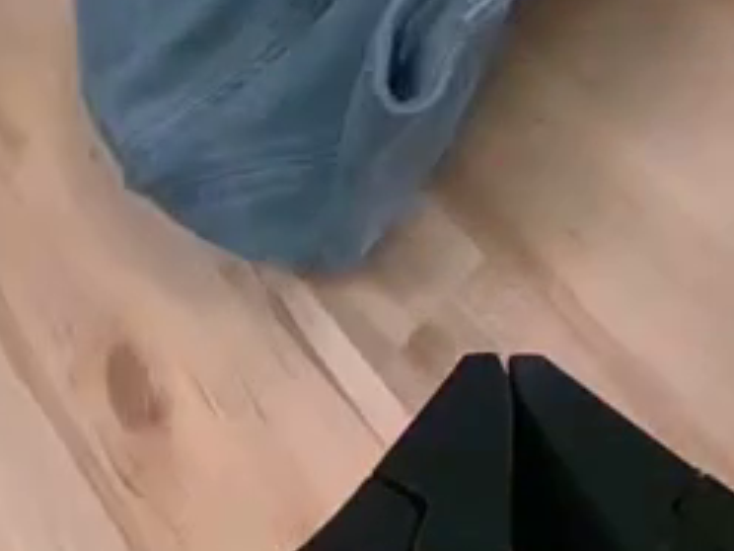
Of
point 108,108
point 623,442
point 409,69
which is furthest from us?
point 108,108

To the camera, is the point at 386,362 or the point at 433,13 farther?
the point at 386,362

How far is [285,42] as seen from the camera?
286mm

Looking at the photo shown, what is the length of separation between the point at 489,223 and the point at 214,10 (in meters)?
0.11

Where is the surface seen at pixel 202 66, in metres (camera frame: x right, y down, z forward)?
(-0.050, -0.064, 0.293)

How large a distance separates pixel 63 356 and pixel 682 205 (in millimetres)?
206

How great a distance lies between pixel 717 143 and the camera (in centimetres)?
23.0

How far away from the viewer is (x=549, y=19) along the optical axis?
0.26 m

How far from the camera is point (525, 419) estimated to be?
8.7 centimetres

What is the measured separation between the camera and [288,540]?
10.54 inches

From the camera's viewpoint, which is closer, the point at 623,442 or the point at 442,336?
the point at 623,442

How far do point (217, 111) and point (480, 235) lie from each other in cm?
8.7

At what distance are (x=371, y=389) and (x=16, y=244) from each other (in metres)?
0.16

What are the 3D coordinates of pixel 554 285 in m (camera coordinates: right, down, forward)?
(0.048, 0.002, 0.244)

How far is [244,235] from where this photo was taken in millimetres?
278

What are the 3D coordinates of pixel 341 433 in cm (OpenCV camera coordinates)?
(-0.6, 4.3, 26.6)

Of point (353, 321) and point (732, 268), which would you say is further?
point (353, 321)

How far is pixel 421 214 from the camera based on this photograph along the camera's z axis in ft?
0.88

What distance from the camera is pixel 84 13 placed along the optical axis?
32.4cm

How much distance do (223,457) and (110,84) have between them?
12.0 cm

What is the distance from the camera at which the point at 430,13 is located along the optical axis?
8.28 inches

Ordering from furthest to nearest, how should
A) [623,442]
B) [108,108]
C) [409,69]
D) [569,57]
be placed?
[108,108] → [569,57] → [409,69] → [623,442]

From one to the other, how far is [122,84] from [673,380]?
0.19 m
